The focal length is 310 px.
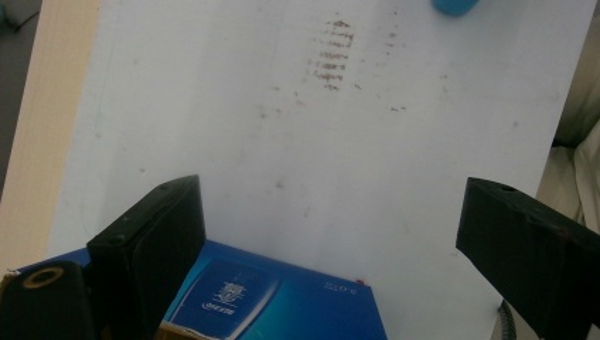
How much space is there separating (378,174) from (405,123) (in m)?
0.060

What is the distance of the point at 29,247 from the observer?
36.8cm

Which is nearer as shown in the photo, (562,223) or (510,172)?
(562,223)

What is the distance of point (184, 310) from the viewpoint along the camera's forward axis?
19.8cm

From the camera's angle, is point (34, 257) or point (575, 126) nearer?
point (34, 257)

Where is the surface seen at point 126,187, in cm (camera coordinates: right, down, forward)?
(-19.9, 2.0, 35.2)

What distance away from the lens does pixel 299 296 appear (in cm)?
26.3

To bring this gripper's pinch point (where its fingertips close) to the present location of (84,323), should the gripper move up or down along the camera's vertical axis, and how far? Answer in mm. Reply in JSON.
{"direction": "down", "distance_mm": 17}

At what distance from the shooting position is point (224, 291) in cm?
23.8

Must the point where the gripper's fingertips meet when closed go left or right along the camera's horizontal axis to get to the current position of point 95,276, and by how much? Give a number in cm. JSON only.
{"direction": "left", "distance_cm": 5.0}

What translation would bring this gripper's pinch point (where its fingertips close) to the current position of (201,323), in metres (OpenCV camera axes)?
(-0.070, 0.088, 0.076)

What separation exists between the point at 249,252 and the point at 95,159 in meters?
0.210

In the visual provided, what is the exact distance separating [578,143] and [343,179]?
40.7 centimetres

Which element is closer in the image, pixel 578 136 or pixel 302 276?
pixel 302 276

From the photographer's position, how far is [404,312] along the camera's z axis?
0.331m

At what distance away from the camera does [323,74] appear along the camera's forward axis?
327 mm

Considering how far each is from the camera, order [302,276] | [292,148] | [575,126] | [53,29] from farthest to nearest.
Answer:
1. [575,126]
2. [53,29]
3. [292,148]
4. [302,276]

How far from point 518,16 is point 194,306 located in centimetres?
39.7

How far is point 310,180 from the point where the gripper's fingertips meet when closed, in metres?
0.219

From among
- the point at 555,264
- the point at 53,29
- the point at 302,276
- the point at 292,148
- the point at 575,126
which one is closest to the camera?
the point at 555,264

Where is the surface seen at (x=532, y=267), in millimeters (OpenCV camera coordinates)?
(52, 21, 68)

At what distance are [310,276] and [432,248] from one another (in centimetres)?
13.3

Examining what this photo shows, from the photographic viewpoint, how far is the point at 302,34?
1.073 ft

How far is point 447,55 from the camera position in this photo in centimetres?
31.6

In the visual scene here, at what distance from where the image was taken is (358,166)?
0.328m

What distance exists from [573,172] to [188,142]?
0.517m

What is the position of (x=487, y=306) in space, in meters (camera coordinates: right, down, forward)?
(0.200, 0.145, 0.324)
